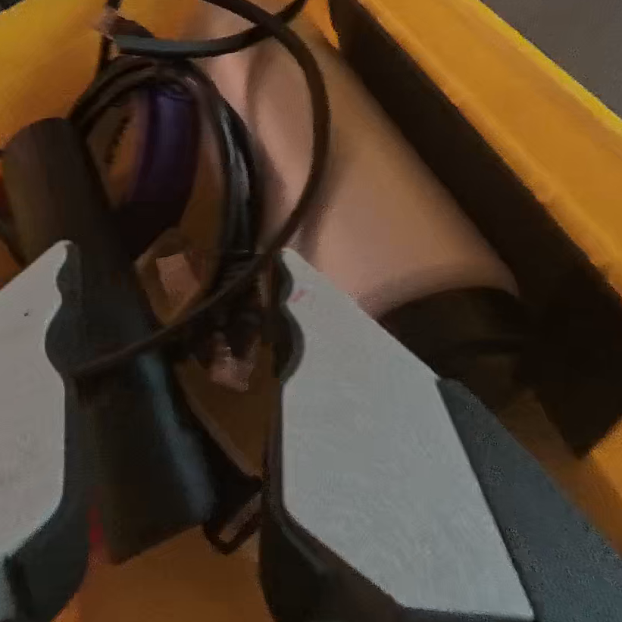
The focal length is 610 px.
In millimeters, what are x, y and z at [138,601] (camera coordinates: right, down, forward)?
(-63, 105, 212)

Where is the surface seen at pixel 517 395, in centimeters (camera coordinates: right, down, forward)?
(6.6, 2.9, 23.0)

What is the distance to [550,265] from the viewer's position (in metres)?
0.184

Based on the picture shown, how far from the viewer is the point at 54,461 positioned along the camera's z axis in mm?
74

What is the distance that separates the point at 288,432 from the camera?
0.085 metres

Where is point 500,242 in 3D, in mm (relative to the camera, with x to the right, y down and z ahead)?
(55, -21, 205)

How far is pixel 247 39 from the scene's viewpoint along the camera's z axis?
0.235 meters

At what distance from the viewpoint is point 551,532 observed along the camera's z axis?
0.258 ft

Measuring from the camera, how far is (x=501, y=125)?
0.192 meters

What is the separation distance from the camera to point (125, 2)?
10.55 inches

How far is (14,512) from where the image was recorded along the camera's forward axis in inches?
2.61

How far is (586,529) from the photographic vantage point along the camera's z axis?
0.263 ft
